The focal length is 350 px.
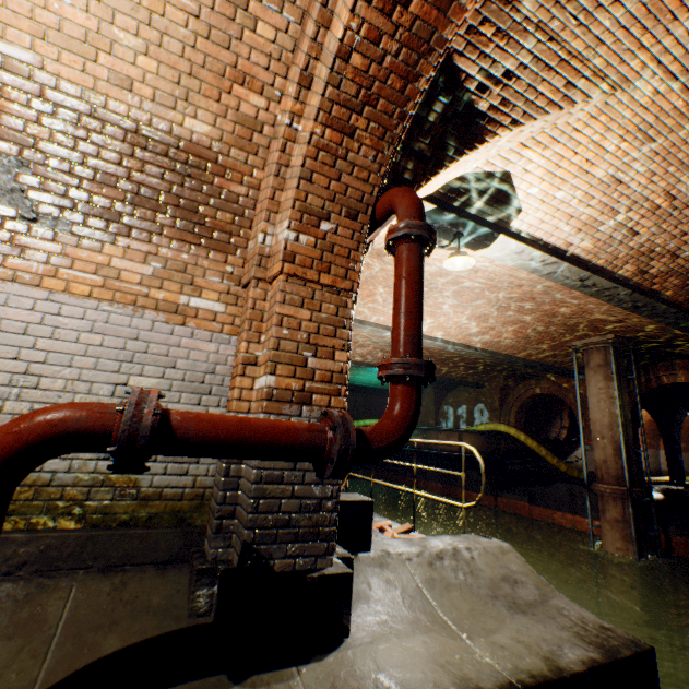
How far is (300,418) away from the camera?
2.60m

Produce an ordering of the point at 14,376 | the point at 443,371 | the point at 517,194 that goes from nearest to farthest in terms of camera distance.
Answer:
the point at 14,376 → the point at 517,194 → the point at 443,371

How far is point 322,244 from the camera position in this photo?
9.49ft

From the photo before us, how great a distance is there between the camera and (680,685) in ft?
29.9

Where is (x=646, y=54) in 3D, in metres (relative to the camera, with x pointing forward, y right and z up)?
(3.10, 2.70, 2.59)

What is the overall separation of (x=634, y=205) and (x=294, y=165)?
489 cm

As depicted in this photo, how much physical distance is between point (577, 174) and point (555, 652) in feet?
16.1

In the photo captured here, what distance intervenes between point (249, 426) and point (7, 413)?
6.39 ft

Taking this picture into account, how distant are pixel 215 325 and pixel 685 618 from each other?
1438 cm

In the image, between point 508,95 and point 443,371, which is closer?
point 508,95

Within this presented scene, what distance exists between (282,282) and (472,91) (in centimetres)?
266

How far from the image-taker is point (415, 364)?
7.23 ft

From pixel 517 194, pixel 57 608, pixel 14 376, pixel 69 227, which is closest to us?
pixel 57 608

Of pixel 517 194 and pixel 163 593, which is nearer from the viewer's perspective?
pixel 163 593

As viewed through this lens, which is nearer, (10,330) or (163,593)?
(163,593)

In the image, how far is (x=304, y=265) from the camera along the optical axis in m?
2.81

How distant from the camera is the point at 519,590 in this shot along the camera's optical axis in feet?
10.6

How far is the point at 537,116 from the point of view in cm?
359

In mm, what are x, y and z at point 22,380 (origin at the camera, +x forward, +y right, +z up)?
(2472, -2278, -253)

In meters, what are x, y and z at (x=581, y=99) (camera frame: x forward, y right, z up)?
(3.49, 2.37, 2.45)

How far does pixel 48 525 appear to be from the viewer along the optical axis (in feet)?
7.86

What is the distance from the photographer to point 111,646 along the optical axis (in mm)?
1947

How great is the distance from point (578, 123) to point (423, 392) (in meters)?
19.7
